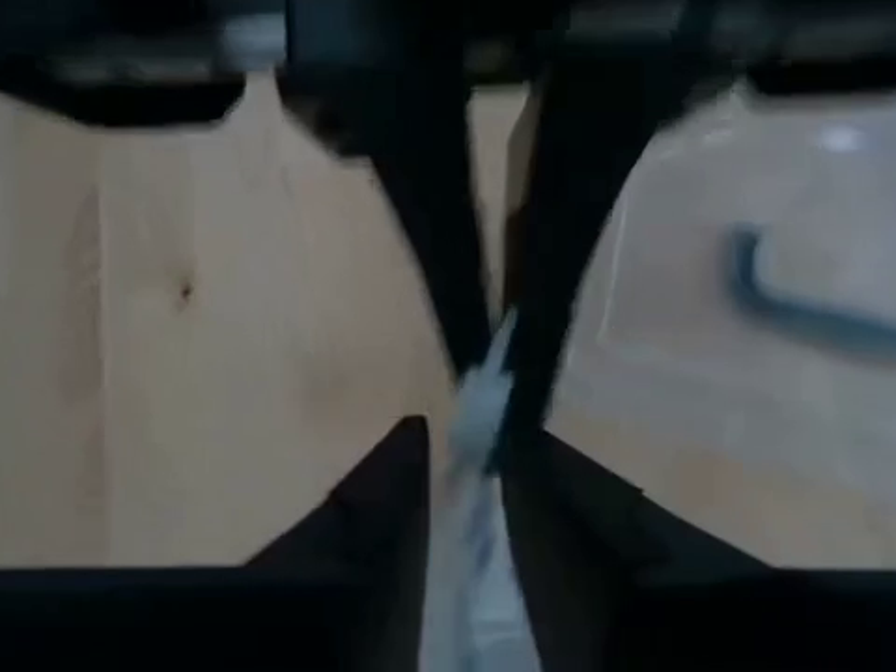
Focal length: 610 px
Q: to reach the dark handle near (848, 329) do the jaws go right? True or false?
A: True
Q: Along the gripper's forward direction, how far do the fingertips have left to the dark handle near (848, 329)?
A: About 146 millimeters
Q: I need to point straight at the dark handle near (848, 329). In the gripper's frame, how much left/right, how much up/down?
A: Right by 176 millimeters, then down by 30 millimeters
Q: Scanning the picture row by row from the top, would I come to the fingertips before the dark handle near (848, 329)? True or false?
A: False
